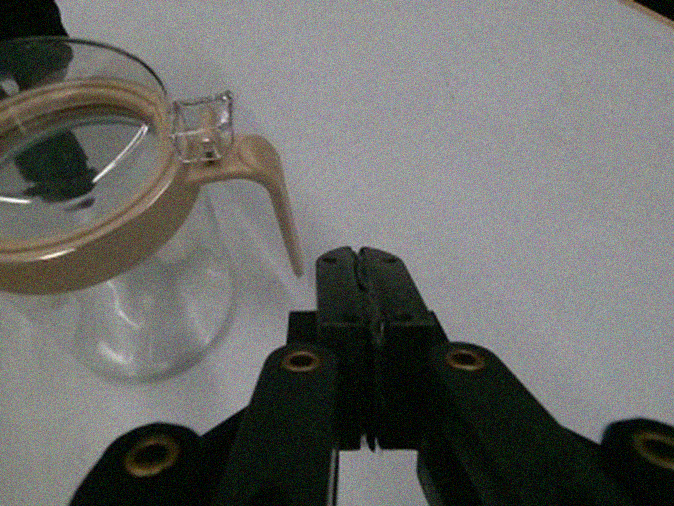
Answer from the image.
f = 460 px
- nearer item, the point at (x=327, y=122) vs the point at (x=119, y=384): the point at (x=119, y=384)
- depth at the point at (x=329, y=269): 10.4 centimeters
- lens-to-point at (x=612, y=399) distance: 18.6 centimeters
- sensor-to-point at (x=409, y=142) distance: 26.9 centimeters
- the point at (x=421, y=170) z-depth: 25.6 centimeters
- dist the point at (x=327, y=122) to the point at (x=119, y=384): 18.3 centimeters
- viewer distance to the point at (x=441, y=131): 27.4 centimeters
